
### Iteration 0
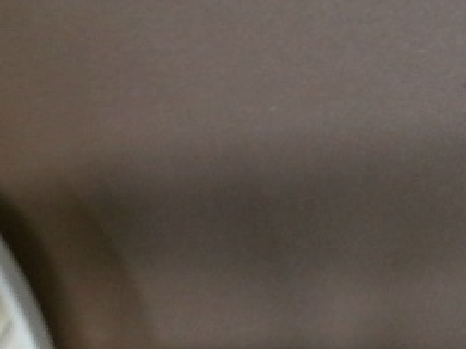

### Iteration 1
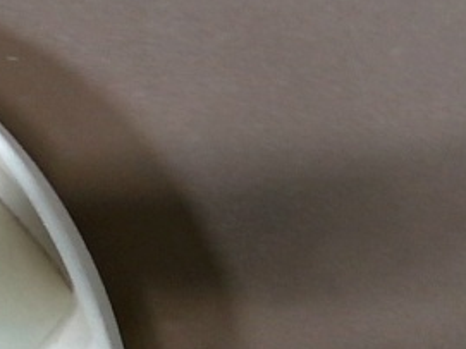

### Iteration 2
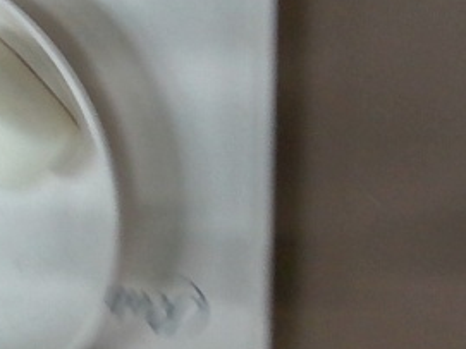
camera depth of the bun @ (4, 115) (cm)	26.9
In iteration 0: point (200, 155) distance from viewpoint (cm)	16.2
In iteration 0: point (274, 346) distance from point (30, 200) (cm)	7.6
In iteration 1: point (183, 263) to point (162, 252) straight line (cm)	0.6
